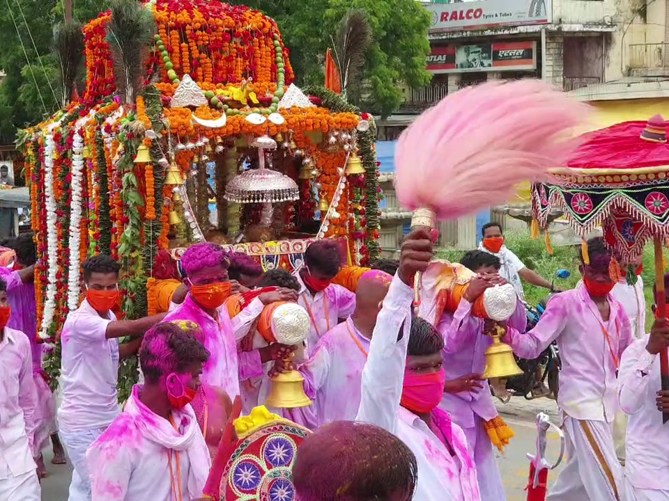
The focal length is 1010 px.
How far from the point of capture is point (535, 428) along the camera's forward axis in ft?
27.9

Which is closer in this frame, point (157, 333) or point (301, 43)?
point (157, 333)

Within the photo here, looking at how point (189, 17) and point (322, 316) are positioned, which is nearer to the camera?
point (322, 316)

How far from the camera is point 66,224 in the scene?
819 centimetres

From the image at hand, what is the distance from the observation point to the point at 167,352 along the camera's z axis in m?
3.72

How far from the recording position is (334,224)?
7.90m

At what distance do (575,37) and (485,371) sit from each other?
81.4 feet

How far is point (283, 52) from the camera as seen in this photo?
8.35 m

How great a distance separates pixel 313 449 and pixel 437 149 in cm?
150

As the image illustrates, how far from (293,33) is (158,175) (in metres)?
14.7

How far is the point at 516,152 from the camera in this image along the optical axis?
3680mm

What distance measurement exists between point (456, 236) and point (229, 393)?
1354 centimetres

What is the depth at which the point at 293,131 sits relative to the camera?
7.59 m

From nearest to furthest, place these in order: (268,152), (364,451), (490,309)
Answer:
(364,451), (490,309), (268,152)

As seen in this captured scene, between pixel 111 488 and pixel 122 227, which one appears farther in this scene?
pixel 122 227

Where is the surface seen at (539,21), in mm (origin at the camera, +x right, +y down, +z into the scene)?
(5672, -6346, 27946)

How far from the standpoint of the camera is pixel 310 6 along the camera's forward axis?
837 inches

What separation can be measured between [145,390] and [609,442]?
11.0 feet

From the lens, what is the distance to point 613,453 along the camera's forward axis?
602 centimetres

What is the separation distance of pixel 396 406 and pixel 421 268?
502 mm

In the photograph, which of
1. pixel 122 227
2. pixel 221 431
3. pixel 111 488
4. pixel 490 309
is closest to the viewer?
pixel 111 488

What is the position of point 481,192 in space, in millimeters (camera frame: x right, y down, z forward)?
(496, -197, 3421)

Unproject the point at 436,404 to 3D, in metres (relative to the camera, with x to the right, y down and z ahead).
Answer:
(0.37, 0.57, 3.72)
